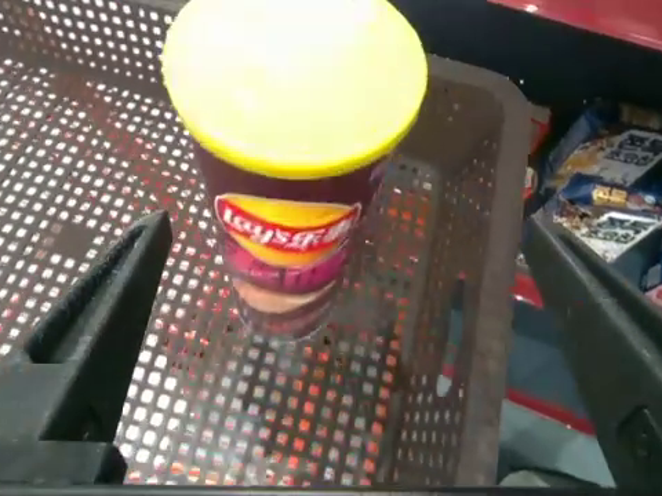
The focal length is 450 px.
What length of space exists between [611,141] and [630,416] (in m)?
0.61

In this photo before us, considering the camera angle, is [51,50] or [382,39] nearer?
[382,39]

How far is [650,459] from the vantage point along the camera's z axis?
83 millimetres

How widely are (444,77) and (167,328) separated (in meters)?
0.26

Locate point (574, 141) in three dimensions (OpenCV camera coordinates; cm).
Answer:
(32.0, -14.1, 62.2)

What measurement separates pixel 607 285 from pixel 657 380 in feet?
0.09

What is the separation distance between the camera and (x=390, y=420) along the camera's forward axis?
0.962ft

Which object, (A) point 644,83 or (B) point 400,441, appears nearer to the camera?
(B) point 400,441

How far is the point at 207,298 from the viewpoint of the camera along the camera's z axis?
316 mm

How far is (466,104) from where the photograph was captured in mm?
330

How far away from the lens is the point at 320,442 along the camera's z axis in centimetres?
28.7

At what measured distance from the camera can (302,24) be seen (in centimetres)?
13.6

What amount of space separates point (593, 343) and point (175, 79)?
0.12 meters

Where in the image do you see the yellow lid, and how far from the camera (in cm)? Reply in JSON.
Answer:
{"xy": [293, 76], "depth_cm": 12.9}

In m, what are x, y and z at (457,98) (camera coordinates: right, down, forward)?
(0.088, -0.105, 0.329)

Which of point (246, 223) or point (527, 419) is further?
point (527, 419)

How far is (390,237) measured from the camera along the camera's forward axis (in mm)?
349

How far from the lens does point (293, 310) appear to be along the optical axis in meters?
0.23
